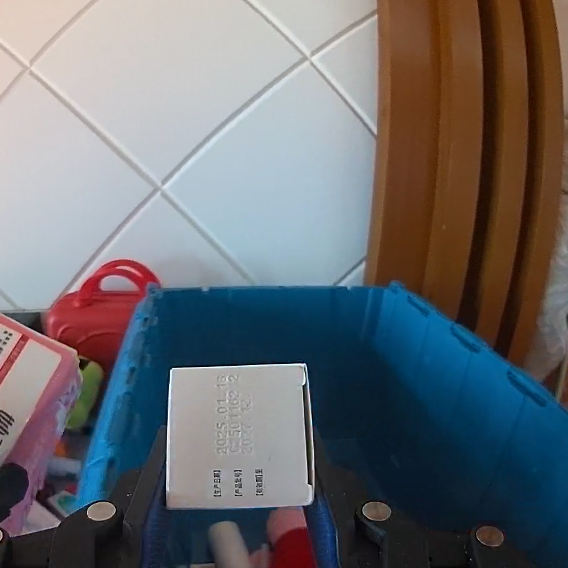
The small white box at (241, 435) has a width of 3.4 cm.
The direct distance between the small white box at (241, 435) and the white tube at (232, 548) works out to 40.9 cm.
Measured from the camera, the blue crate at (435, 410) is 44.3 cm away.
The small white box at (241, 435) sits 8.7 cm from the camera.
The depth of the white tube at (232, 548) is 42.2 cm.
